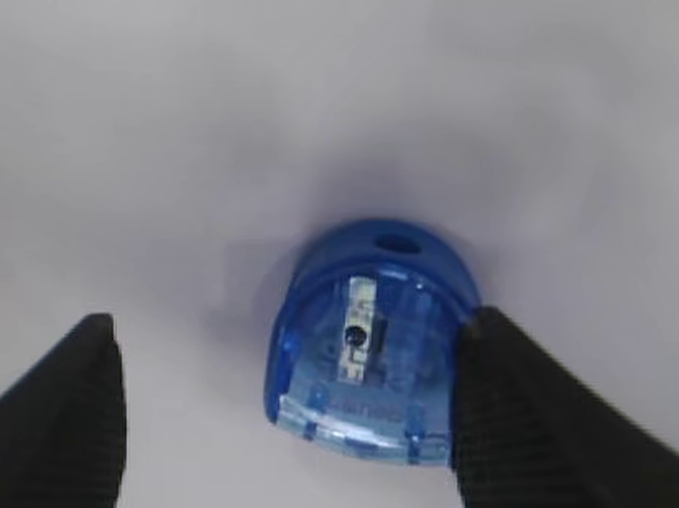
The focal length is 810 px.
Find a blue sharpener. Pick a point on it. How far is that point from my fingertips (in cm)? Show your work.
Where the fingertips would meet: pixel (283, 333), depth ≈ 12.1 cm
Blue sharpener: pixel (380, 301), depth ≈ 12.8 cm
Ahead = object depth − fingertip depth = 12.8 − 12.1 = 0.7 cm
Right of the fingertips ≈ 1.5 cm
Down from the fingertips ≈ -0.4 cm
Distance = √(ahead² + right² + down²) = √(0.7² + 1.5² + (-0.4)²) = 1.7 cm
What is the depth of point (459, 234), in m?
0.140
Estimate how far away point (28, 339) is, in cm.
16.4
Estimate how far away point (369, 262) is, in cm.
12.8
